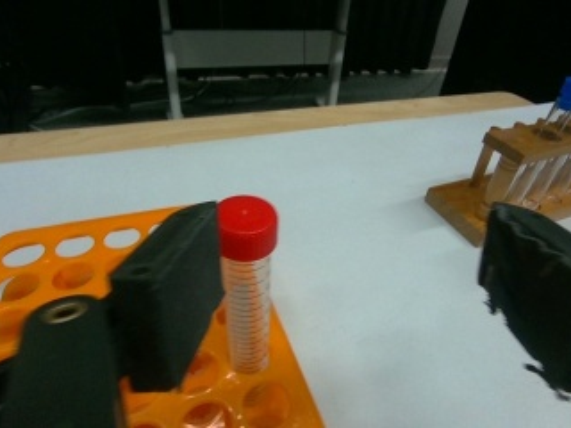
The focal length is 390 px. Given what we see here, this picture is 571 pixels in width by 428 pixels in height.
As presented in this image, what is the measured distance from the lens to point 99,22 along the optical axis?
1.414m

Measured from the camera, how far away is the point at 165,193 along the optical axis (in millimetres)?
328

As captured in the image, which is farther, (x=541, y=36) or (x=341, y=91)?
(x=341, y=91)

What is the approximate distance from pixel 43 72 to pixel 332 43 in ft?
4.153

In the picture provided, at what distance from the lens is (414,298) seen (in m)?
0.255

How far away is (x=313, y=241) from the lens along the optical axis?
0.294m

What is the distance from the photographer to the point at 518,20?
116.3 centimetres

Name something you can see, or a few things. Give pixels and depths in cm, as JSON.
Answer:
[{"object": "orange rack", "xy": [45, 268], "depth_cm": 19.6}, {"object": "red-capped tube", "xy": [247, 295], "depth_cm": 13.3}]

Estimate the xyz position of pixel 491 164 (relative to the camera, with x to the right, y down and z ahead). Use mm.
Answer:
(219, -52, 395)

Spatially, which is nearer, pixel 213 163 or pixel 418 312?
pixel 418 312

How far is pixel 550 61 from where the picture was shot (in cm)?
106.0

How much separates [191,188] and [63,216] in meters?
0.096

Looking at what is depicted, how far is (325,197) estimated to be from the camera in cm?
34.0

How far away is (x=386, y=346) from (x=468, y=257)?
0.372 ft

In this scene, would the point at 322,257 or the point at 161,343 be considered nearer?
the point at 161,343

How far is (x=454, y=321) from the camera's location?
240 millimetres

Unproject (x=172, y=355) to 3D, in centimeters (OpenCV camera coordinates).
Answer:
(-2.0, 2.5, 7.1)

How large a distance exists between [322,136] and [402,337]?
258mm
